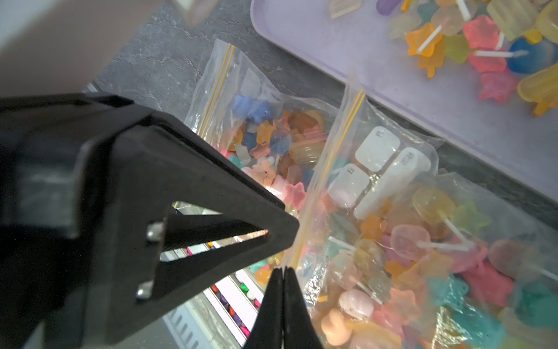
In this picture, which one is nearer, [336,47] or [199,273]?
[199,273]

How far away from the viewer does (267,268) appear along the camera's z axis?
0.171 metres

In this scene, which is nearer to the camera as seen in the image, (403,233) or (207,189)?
(207,189)

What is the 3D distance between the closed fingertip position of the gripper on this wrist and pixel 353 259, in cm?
6.7

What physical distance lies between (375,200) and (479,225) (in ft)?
0.209

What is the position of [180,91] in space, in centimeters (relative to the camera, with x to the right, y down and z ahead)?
(-12.7, -9.5, 25.2)

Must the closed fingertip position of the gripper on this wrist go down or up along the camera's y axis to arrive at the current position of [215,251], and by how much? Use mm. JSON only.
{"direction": "up", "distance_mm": 18}

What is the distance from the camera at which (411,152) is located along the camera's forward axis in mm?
126

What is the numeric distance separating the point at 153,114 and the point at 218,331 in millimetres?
223

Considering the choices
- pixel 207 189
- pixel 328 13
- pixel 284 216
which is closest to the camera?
pixel 207 189

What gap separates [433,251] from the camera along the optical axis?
121 millimetres

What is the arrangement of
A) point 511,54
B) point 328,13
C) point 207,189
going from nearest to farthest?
point 207,189
point 511,54
point 328,13

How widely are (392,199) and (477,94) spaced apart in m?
0.090

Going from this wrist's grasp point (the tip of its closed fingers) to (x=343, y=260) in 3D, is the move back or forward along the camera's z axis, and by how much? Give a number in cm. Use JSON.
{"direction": "forward", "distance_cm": 4.5}

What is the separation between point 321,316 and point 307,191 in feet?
0.280

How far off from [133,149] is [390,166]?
0.134 m

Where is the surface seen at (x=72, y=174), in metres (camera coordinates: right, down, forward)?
(-0.040, 0.001, 0.038)

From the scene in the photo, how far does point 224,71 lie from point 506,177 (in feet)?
0.769

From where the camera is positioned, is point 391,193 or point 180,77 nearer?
point 391,193

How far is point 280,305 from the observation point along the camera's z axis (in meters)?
0.071

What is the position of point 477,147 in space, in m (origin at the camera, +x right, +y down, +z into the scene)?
(0.135, -0.015, 0.133)

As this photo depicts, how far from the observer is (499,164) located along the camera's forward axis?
0.129 m

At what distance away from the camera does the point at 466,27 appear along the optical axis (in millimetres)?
128

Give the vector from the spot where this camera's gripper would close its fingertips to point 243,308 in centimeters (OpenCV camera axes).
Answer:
(-3.7, 8.0, 10.4)

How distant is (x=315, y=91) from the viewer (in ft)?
0.596

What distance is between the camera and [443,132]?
0.141m

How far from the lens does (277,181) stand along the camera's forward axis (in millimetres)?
163
